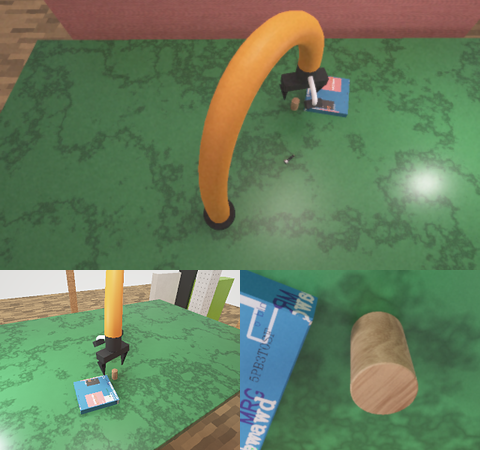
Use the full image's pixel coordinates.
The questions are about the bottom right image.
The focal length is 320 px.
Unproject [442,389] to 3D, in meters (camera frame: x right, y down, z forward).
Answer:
(0.044, 0.016, 0.173)

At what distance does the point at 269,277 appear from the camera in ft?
0.443

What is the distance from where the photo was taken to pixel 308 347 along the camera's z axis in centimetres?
15.6

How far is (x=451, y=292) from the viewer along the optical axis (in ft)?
0.463

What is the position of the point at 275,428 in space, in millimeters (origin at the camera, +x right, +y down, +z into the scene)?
(-50, 40, 187)

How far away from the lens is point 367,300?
0.142 meters

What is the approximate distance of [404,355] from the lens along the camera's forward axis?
12.0 cm

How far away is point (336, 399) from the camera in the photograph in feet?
0.576

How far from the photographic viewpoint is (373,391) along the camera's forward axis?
0.118 m

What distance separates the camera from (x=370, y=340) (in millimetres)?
126
